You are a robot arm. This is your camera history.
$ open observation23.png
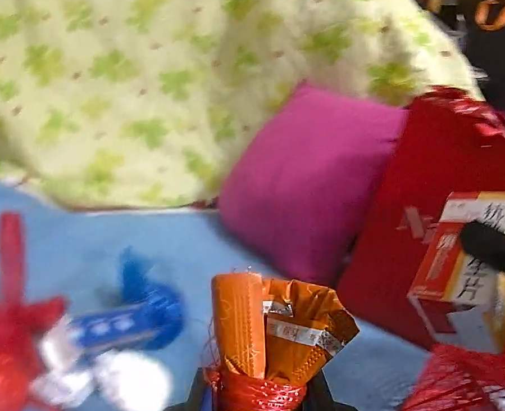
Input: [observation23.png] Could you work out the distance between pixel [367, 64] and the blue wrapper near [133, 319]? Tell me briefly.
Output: It's about 663 mm.
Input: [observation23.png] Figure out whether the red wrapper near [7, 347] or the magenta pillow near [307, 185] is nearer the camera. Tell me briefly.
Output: The red wrapper is closest.
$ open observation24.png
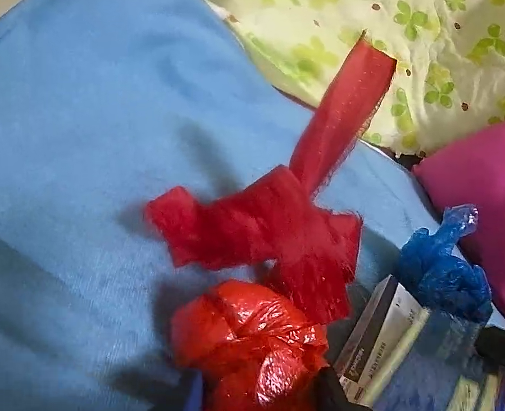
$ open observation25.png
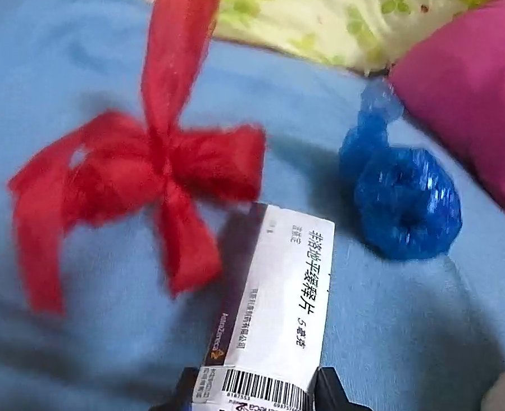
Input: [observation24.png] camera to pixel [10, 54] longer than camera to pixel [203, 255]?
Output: yes
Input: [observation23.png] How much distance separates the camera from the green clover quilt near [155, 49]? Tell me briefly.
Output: Estimated at 909 mm.
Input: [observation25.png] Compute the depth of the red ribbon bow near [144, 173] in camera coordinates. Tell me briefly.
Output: The depth is 153 mm.
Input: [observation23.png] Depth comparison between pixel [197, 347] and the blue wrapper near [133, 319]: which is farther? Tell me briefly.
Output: Pixel [197, 347] is more distant.
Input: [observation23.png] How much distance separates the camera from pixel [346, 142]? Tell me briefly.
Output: Close to 557 mm.
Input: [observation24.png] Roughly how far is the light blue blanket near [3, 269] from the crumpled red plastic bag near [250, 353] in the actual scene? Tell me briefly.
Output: Straight line: 110 mm.
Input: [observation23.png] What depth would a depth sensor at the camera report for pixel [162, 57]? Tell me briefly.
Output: Depth: 921 mm.
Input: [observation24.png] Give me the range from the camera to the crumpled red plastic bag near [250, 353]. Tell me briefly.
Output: Its depth is about 105 mm.
